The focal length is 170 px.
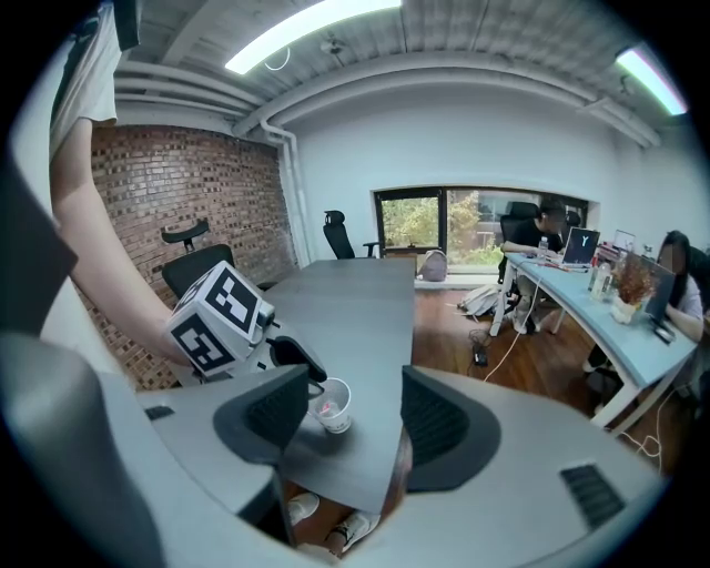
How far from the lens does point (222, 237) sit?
144.2 cm

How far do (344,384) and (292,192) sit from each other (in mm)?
2371

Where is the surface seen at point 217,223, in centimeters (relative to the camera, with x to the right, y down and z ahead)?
(-140.3, -61.6, 137.3)

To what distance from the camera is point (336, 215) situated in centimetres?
166.1

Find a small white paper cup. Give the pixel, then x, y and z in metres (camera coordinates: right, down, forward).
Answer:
(332,405), at (-0.042, 0.217, 0.259)

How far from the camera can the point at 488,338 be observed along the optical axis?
1184 mm

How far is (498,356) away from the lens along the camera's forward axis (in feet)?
3.28

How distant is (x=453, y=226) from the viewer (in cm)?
198.1

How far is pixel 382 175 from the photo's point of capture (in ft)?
5.94

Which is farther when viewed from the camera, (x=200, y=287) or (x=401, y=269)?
(x=401, y=269)

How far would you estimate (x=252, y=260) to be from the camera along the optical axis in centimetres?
183.3

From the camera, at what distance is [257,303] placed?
172 mm

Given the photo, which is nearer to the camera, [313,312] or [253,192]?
[313,312]

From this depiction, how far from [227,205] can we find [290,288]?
145.9cm

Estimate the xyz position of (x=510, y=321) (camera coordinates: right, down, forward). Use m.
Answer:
(1.528, 0.368, 1.285)

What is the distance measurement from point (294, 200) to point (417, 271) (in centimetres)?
192.3

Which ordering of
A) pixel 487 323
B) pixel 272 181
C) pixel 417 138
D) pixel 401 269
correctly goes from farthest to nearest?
pixel 272 181 > pixel 417 138 > pixel 487 323 > pixel 401 269

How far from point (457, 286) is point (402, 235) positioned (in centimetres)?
101.3
